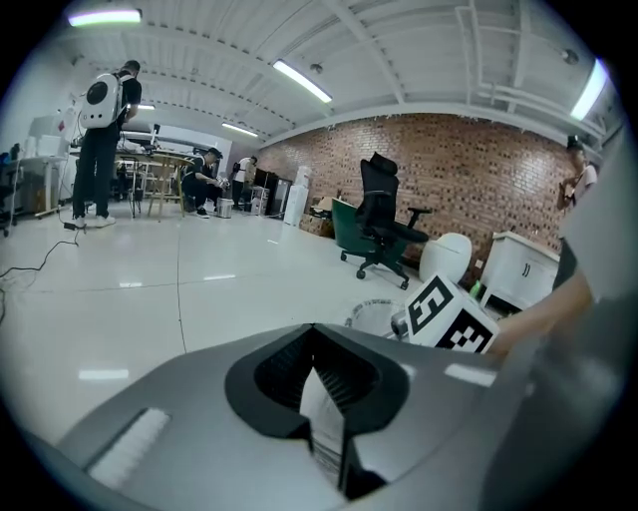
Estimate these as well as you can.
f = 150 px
pixel of the black swivel office chair - column 383, row 225
